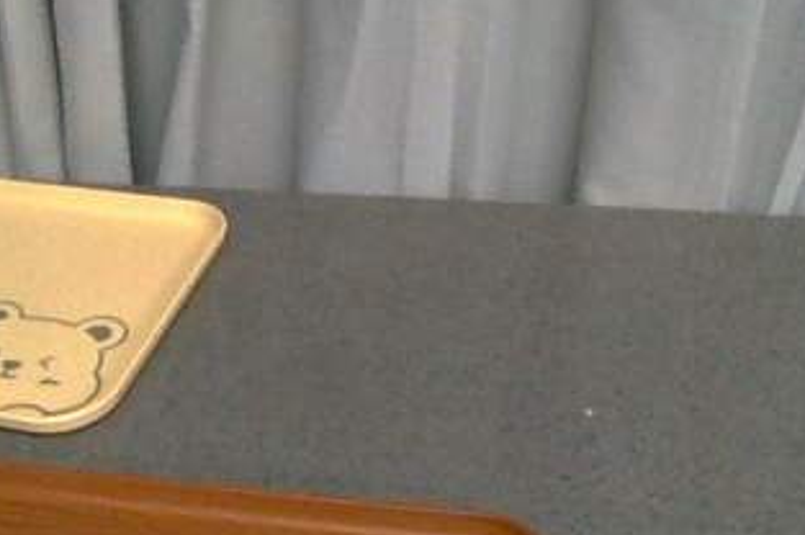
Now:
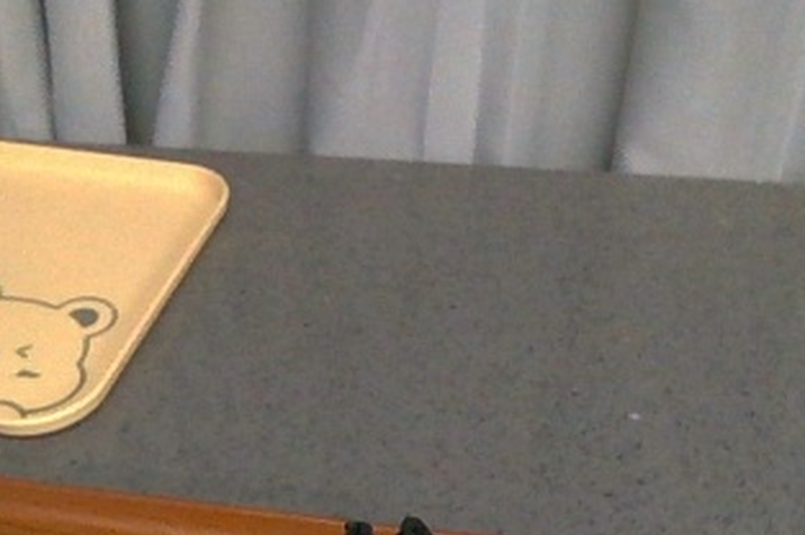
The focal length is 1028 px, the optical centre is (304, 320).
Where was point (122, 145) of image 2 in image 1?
[129, 183]
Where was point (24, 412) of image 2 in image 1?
[47, 414]
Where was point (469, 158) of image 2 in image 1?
[444, 193]
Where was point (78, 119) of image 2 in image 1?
[88, 160]
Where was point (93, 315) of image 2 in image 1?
[107, 331]
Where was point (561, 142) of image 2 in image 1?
[528, 177]
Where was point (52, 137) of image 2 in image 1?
[65, 177]
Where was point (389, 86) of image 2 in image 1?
[371, 128]
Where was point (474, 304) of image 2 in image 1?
[448, 319]
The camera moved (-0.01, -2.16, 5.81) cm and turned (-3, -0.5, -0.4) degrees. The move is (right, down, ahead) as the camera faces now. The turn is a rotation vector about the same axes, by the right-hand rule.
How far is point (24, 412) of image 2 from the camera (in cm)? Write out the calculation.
In image 1: (47, 414)
Lens distortion: small
With the camera's turn undone = (47, 414) rotated by (3, 0.5, 0.4) degrees = (57, 358)
Shift in y = 358 - 412 = -54 px
Pixels from centre = 358 - 320 = 38 px
Depth = (focal length * move down - pixels from centre * move ahead) / shift = (1028 * (-2.16) - 38 * 5.81) / (-54) = (-2220.48 - 220.78) / (-54) = -2441.26 / (-54) = 45.2 cm
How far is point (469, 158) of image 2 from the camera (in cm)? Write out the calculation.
In image 1: (444, 193)
Lens distortion: small
With the camera's turn undone = (444, 193) rotated by (3, 0.5, 0.4) degrees = (455, 139)
Shift in y = 139 - 158 = -19 px
Pixels from centre = 139 - 320 = -181 px
Depth = (focal length * move down - pixels from centre * move ahead) / shift = (1028 * (-2.16) - (-181) * 5.81) / (-19) = (-2220.48 - (-1051.61)) / (-19) = -1168.87 / (-19) = 61.5 cm
